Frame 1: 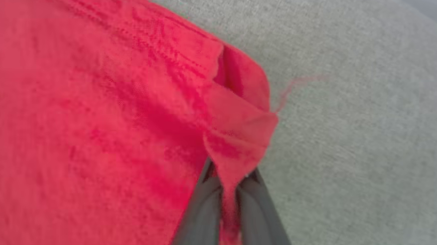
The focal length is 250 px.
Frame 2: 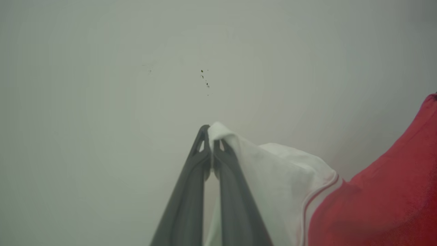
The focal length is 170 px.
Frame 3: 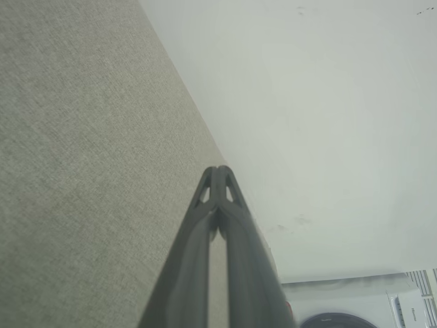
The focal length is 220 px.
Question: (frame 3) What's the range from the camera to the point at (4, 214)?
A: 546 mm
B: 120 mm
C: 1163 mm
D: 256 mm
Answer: B

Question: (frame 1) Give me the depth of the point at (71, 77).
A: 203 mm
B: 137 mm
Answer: B

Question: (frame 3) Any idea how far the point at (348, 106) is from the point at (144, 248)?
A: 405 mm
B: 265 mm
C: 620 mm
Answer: C

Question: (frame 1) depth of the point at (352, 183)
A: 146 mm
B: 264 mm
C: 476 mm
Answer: A

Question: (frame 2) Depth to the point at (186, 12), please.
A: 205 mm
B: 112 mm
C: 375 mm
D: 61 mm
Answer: C

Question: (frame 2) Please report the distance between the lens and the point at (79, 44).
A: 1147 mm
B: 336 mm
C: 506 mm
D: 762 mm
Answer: B

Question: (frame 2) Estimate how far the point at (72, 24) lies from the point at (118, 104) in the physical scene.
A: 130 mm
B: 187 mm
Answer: B

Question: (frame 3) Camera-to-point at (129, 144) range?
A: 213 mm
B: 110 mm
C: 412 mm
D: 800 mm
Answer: A

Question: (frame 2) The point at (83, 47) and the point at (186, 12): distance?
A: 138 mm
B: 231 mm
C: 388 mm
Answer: B

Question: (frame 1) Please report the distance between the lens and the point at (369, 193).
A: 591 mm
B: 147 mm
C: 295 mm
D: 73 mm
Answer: B

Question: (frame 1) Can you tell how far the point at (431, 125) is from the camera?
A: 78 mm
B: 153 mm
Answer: B

